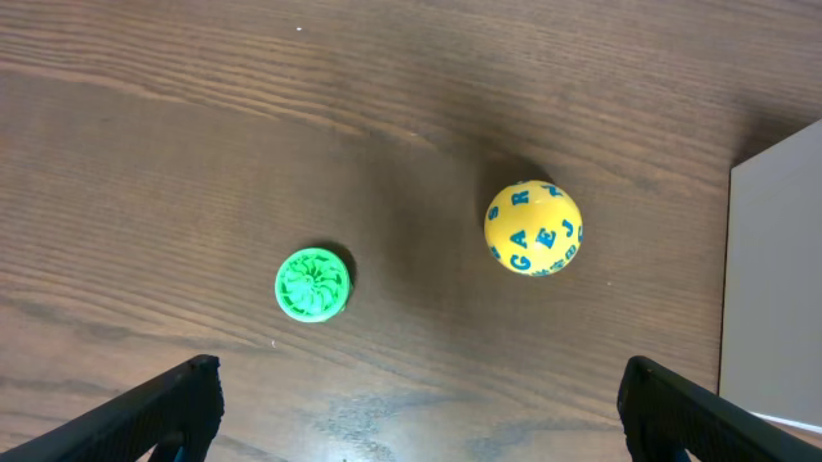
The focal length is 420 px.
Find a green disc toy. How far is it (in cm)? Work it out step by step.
Position in the image: (312, 284)
Edge pixels: (275, 284), (349, 284)
Apparent span = 349 − 275 = 74 px
True span ≈ 5.2 cm
Depth = focal length × true span ÷ apparent span = 420 × 5.2 ÷ 74 = 29.5 cm
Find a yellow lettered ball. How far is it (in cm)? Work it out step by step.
Position in the image: (532, 216)
Edge pixels: (484, 227), (582, 227)
Apparent span = 582 − 484 = 98 px
True span ≈ 6.2 cm
Depth = focal length × true span ÷ apparent span = 420 × 6.2 ÷ 98 = 26.6 cm
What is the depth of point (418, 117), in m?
0.349
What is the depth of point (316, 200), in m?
0.331
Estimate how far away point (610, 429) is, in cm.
28.7
